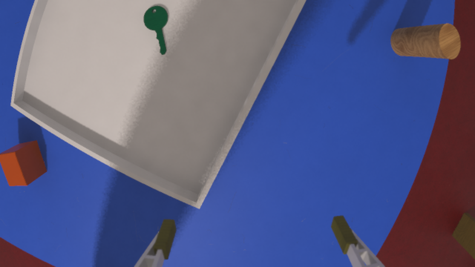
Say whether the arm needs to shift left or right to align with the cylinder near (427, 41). right
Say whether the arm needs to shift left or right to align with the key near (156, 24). left
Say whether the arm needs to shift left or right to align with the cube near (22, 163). left
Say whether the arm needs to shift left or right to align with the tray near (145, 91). left
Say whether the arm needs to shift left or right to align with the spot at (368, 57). right
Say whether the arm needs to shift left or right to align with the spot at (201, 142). left
